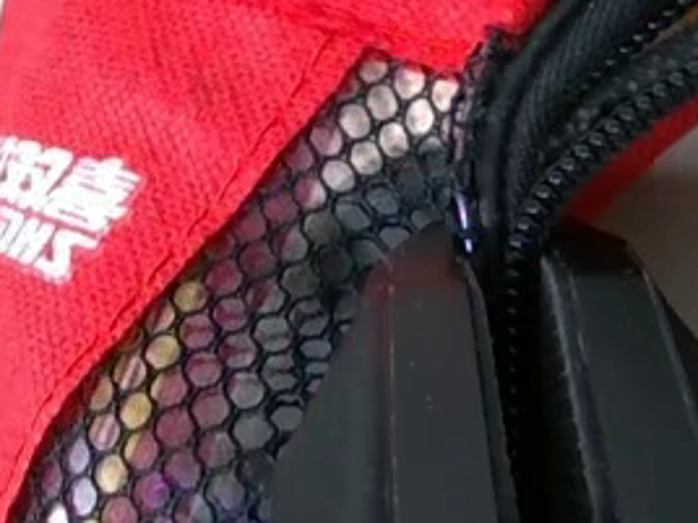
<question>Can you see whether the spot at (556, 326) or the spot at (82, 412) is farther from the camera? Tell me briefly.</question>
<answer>The spot at (82, 412), I'd say.</answer>
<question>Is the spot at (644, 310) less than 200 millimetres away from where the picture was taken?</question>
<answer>Yep.</answer>
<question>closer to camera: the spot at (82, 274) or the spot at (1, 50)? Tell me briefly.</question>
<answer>Going with the spot at (82, 274).</answer>
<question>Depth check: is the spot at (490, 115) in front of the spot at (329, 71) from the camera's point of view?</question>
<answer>Yep.</answer>
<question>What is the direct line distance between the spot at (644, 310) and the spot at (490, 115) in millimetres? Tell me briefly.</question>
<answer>It's about 22 millimetres.</answer>
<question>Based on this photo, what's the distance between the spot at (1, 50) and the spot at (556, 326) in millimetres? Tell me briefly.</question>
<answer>Looks like 102 millimetres.</answer>
